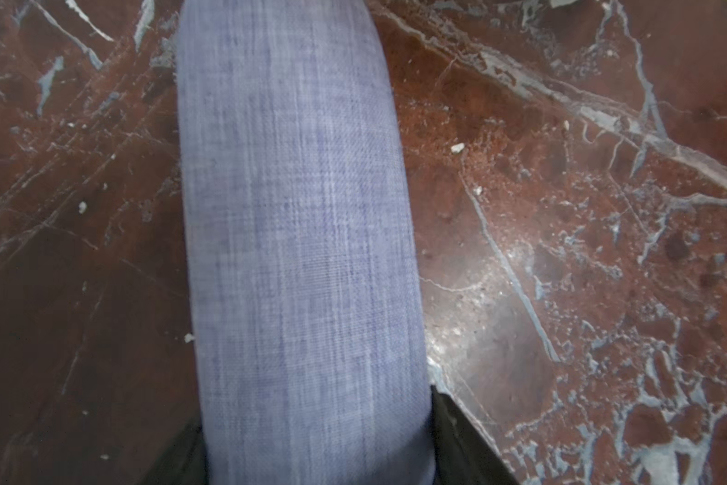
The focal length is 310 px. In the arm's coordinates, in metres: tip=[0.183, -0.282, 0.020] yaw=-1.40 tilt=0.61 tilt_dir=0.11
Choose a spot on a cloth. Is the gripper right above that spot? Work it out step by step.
Cloth: pixel (308, 316)
Spot straight below the gripper: (330, 410)
Gap right in the image ≈ -0.005 m
Gap up in the image ≈ 0.029 m
Image right, in the arm's axes = (cos(yaw), sin(yaw)) = (cos(-1.40), sin(-1.40)) = (0.170, -0.985)
Image up, in the arm's axes = (-sin(yaw), cos(yaw)) = (0.985, 0.170)
Move = gap right * image right + gap up * image up = -0.005 * (0.170, -0.985) + 0.029 * (0.985, 0.170) = (0.028, 0.010) m
New position = tip + move = (0.183, -0.282) + (0.028, 0.010) = (0.211, -0.272) m
Distance to move = sqrt(0.028^2 + 0.010^2) = 0.030 m
Lined up (within 0.02 m)? 0.030 >= 0.02, so no
